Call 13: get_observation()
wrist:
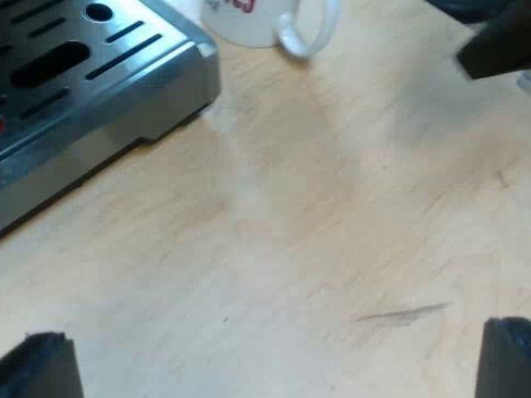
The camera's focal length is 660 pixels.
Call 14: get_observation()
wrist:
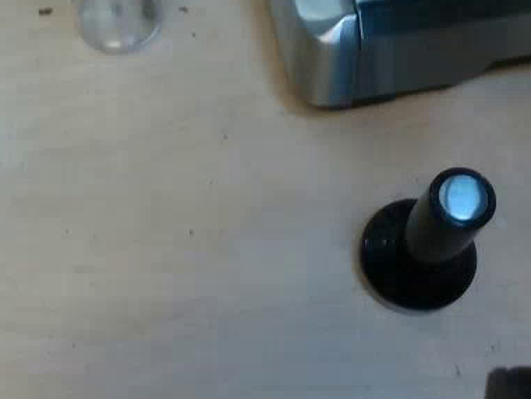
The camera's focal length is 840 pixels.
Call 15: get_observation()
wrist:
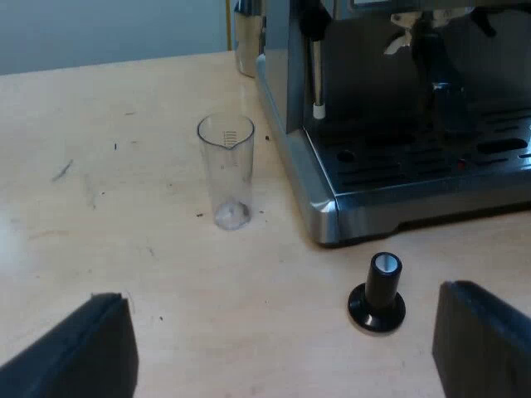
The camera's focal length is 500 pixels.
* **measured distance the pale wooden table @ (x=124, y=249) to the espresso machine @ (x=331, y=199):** 8.3 in
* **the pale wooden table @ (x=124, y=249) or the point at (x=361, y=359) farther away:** the pale wooden table @ (x=124, y=249)
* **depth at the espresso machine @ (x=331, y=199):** 18.6 in
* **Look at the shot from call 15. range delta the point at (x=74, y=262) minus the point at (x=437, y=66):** 5.0 in
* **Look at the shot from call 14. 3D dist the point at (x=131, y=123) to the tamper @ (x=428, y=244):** 5.7 in
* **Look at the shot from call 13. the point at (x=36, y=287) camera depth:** 14.5 in
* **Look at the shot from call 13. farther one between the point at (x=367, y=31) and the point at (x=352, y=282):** the point at (x=367, y=31)
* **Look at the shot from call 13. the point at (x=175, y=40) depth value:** 17.0 in
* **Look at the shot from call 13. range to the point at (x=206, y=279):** 15.5 in
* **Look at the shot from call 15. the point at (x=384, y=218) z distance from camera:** 19.1 in
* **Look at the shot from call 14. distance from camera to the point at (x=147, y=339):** 13.8 in
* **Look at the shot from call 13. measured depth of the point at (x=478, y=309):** 16.8 in
